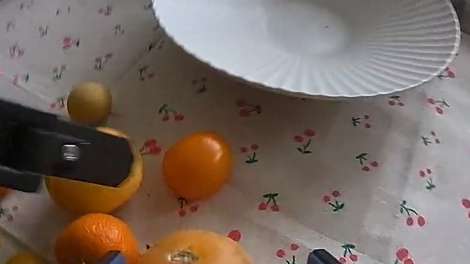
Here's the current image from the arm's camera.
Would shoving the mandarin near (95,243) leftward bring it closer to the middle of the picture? no
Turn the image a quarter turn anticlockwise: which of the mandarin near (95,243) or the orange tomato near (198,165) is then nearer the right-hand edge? the mandarin
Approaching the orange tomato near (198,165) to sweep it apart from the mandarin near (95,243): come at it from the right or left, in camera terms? left
